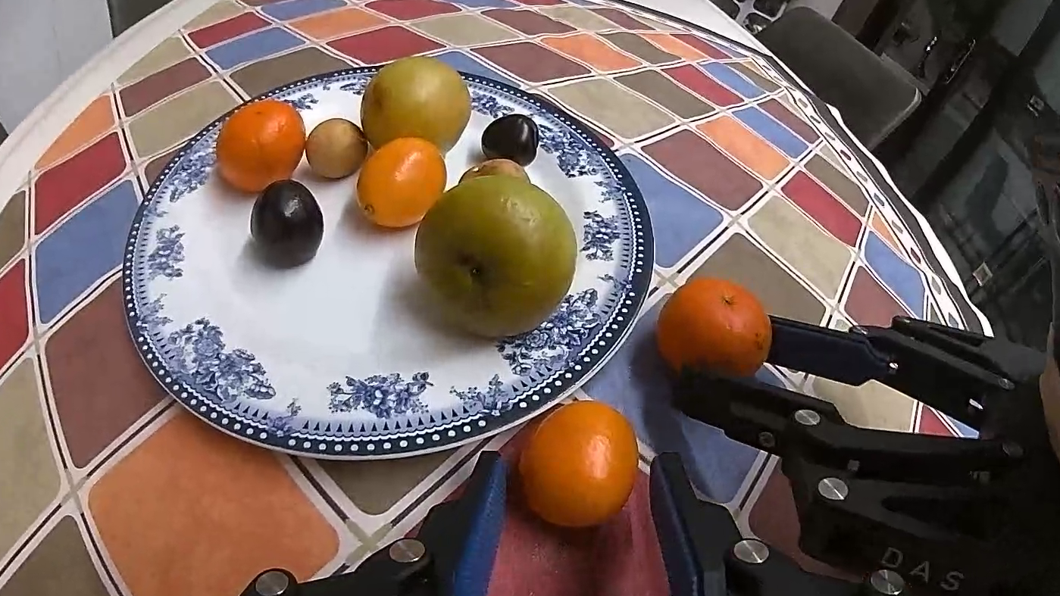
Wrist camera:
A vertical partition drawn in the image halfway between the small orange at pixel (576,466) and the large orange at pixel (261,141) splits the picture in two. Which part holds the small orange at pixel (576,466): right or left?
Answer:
right
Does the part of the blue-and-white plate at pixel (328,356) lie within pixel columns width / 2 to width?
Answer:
no
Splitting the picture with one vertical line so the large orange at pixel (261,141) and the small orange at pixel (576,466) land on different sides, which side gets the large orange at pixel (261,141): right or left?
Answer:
left
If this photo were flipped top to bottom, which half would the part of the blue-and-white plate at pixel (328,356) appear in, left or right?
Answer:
left
